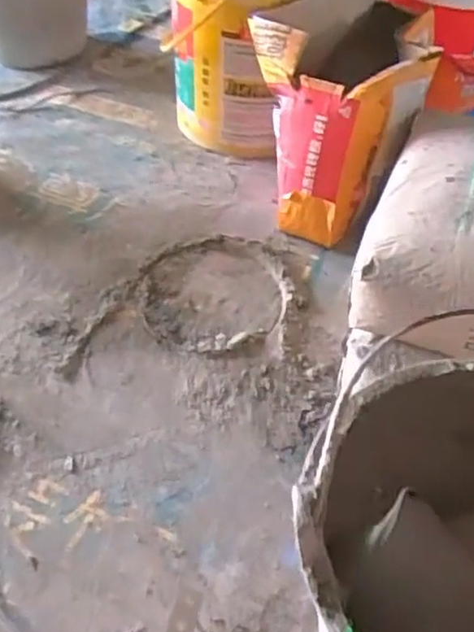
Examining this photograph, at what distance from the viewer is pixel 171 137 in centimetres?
115.6

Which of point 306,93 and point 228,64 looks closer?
point 306,93

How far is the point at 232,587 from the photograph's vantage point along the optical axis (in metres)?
0.655

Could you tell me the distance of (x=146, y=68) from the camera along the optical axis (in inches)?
51.11

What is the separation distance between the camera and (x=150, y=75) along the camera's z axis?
1287 mm

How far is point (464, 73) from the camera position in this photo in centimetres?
108.2

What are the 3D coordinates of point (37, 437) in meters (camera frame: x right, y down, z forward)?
(-0.238, 0.144, 0.760)

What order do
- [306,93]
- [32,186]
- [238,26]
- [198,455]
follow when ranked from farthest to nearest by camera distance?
[32,186], [238,26], [306,93], [198,455]

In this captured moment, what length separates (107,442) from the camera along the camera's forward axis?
29.91 inches

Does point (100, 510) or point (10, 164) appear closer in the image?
point (100, 510)

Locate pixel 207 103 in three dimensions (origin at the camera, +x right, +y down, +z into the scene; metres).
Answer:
(-0.050, -0.359, 1.056)

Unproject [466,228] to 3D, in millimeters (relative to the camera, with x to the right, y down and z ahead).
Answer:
(250, -95, 694)

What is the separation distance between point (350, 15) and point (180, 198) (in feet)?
1.348

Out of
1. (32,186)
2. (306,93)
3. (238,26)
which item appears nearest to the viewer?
(306,93)

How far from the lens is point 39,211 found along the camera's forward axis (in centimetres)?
100.6

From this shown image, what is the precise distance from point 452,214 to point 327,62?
0.351 m

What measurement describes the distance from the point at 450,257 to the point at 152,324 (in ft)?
1.365

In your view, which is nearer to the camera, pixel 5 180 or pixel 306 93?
pixel 306 93

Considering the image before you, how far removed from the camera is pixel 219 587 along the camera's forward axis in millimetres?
655

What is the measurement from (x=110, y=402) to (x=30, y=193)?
1.429 ft

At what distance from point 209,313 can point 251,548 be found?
1.149ft

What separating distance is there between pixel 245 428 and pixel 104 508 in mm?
186

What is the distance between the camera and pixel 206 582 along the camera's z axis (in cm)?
65.8
